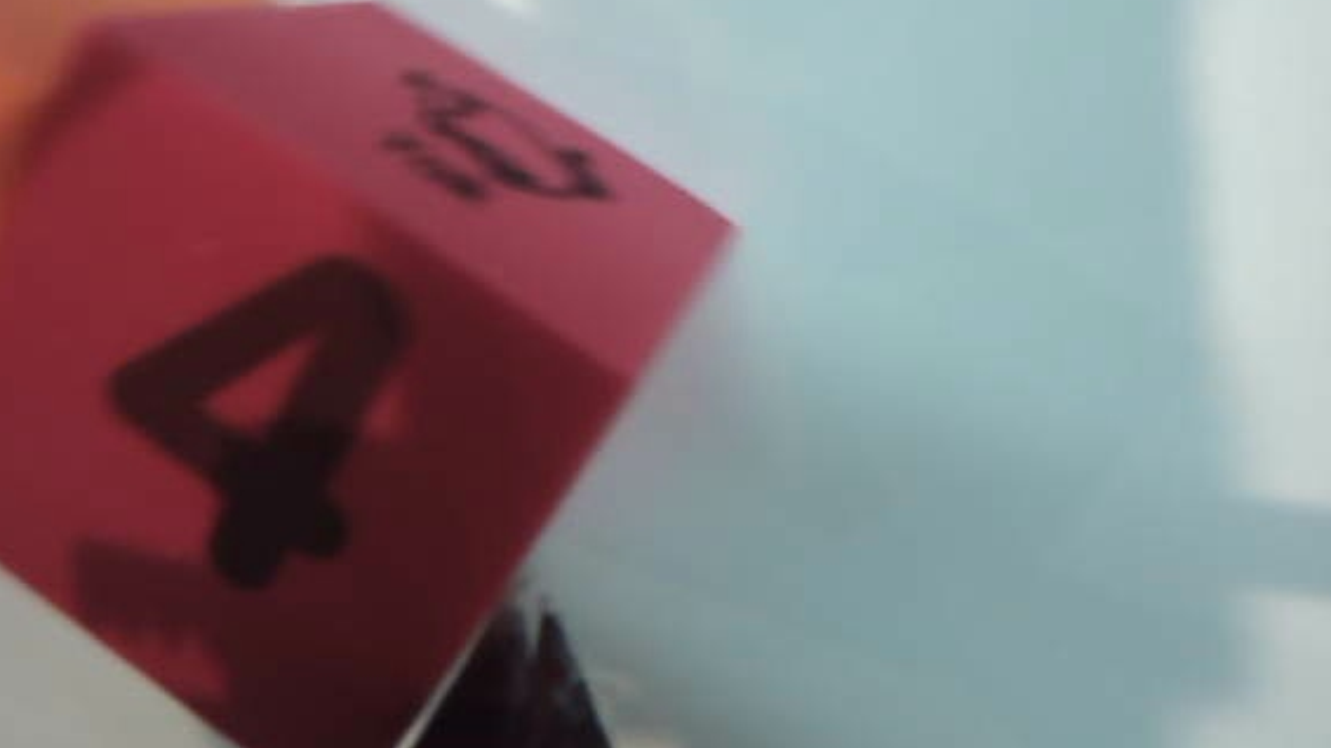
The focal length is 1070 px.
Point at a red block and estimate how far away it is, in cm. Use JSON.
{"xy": [325, 302], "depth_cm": 8.2}
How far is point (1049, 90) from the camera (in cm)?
11.3
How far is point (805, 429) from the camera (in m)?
0.129
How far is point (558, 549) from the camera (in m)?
0.141
